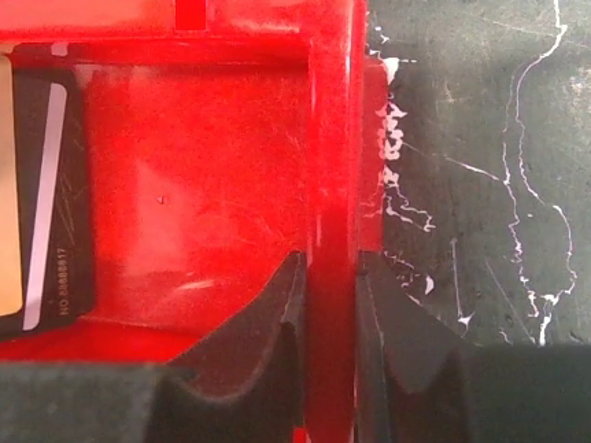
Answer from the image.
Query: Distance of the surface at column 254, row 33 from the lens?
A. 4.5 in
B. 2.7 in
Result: A
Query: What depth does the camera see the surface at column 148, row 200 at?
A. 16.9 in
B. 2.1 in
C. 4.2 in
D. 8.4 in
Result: D
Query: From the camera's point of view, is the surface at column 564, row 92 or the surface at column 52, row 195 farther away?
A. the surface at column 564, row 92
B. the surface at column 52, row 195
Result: B
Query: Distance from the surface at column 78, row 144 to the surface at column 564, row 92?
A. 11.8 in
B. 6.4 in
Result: B
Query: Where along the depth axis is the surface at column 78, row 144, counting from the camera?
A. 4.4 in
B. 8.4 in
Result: B
